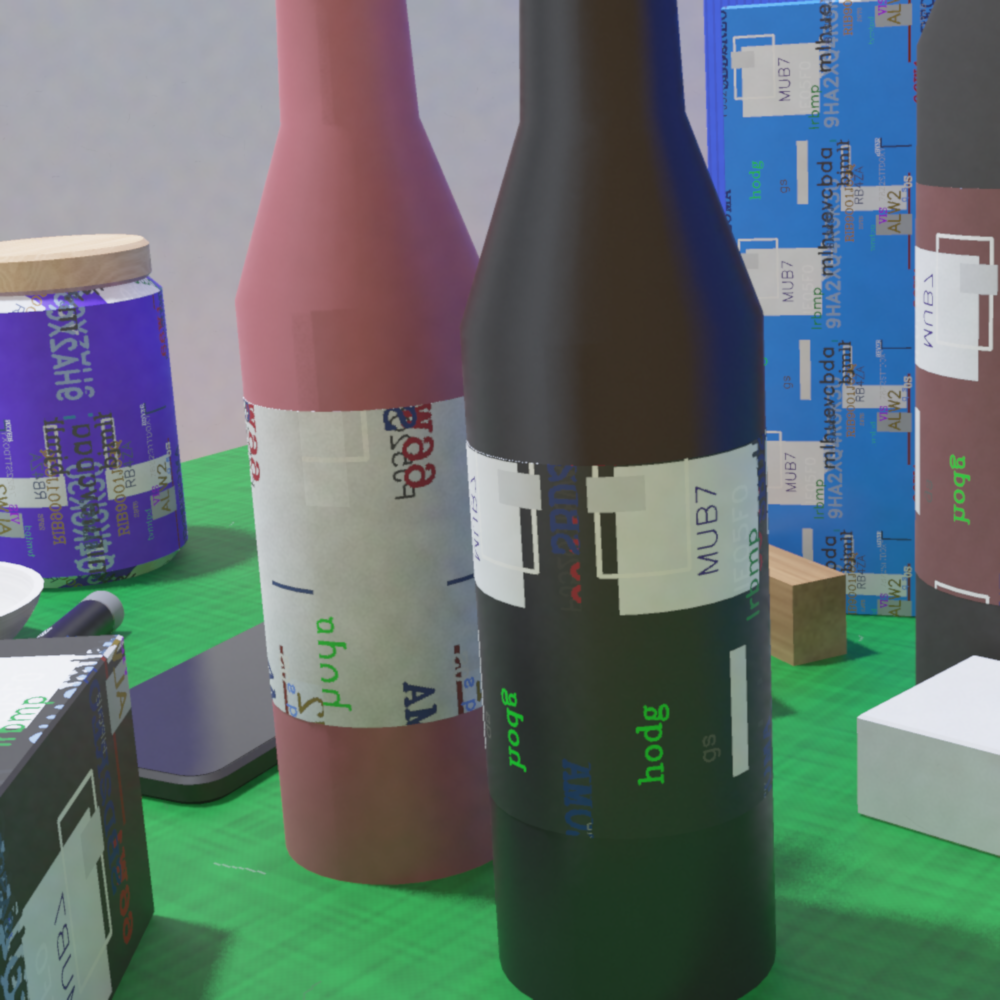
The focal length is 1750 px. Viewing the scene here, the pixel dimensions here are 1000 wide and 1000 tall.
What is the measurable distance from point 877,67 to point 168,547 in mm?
328

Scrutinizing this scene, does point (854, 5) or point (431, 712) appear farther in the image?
point (854, 5)

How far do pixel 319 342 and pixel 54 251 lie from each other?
0.992 ft

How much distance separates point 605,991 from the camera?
351 mm

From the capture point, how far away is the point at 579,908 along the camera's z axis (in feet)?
1.144

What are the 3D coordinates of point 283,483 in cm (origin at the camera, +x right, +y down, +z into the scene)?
(-4.9, -0.4, 40.0)

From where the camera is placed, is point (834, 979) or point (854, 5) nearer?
point (834, 979)

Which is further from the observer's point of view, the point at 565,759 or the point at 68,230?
the point at 68,230

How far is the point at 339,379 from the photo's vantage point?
387 mm

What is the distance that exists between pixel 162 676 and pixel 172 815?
90 mm

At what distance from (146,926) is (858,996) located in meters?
0.160

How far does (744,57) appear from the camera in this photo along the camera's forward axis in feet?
1.825

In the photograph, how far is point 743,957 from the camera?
0.357m

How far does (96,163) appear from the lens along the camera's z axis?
3.572 feet

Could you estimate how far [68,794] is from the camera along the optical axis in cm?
34.7

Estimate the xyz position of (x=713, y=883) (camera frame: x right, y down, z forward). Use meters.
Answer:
(0.042, 0.076, 0.348)

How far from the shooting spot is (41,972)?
326 mm
